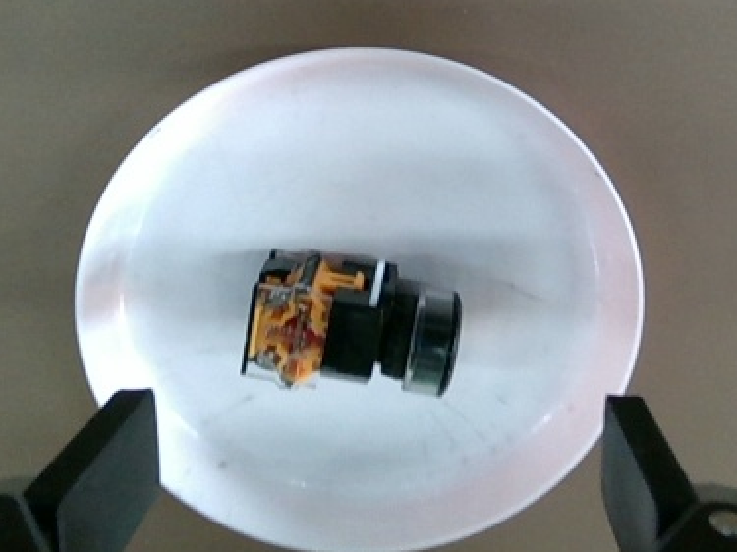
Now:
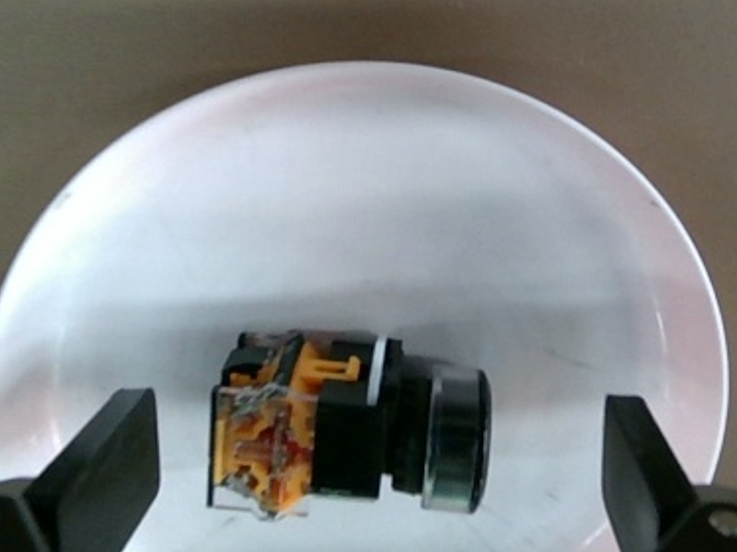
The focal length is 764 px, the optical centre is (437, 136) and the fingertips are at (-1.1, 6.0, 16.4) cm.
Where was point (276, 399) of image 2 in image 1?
[301, 296]
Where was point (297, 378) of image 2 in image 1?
[317, 283]
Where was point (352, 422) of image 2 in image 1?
[357, 319]
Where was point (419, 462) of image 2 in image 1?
[404, 354]
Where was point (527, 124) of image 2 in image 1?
[508, 107]
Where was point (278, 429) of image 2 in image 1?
[300, 319]
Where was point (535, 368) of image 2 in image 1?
[497, 295]
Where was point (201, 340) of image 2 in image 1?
[241, 252]
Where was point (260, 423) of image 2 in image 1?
[287, 313]
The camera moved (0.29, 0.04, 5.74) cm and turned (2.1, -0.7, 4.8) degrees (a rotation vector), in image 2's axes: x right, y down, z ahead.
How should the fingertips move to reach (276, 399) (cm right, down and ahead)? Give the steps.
In image 1: (301, 296)
Lens distortion: small
Without the rotation = (301, 296) rotated by (-2.1, 0.7, -4.8) degrees = (325, 336)
Parallax in y = 336 − 399 = -63 px
Pixels from centre = 336 − 136 = 200 px
Depth = (focal length × move down − pixels from centre × move ahead) / parallax = (764 × 0.04 − 200 × 5.74) / (-63) = (30.56 − 1148) / (-63) = -1117.44 / (-63) = 17.7 cm
Right of the camera = (x − centre x) × depth / focal length = (276 − 437) × 17.7 / 764 = -3.7 cm
Down from the camera = (y − centre y) × depth / focal length = (399 − 136) × 17.7 / 764 = 6.1 cm
From the fingertips = (right, down, depth) − fingertips = (-3.7, 6.1, 17.7) − (-1.1, 6.0, 16.4) = (-2.6, 0.1, 1.3) cm
If I closed now, would that point be between the fingertips? maybe
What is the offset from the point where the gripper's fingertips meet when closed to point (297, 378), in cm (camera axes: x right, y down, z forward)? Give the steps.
In image 1: (317, 283)
Lens distortion: small
Without the rotation = (317, 283) rotated by (-2.1, 0.7, -4.8) degrees = (340, 321)
Parallax in y = 321 − 378 = -57 px
Pixels from centre = 321 − 136 = 185 px
Depth = (focal length × move down − pixels from centre × move ahead) / parallax = (764 × 0.04 − 185 × 5.74) / (-57) = (30.56 − 1061.9) / (-57) = -1031.34 / (-57) = 18.1 cm
Right of the camera = (x − centre x) × depth / focal length = (297 − 437) × 18.1 / 764 = -3.3 cm
Down from the camera = (y − centre y) × depth / focal length = (378 − 136) × 18.1 / 764 = 5.7 cm
From the fingertips = (right, down, depth) − fingertips = (-3.3, 5.7, 18.1) − (-1.1, 6.0, 16.4) = (-2.2, -0.3, 1.7) cm
If I closed now, would that point be between the fingertips? no
